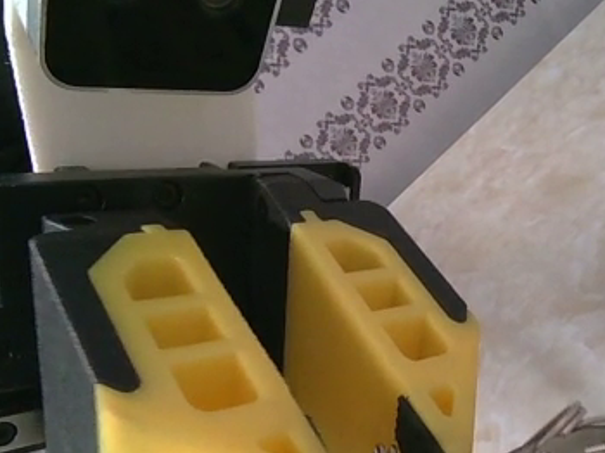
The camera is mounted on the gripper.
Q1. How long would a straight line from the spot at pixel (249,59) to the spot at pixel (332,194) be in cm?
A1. It comes to 3.4 cm.

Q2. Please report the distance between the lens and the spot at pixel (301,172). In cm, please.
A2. I'd say 16.5 cm.

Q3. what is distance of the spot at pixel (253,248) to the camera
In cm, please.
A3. Its depth is about 15.4 cm.

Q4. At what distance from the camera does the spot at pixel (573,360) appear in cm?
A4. 36.8 cm or so.

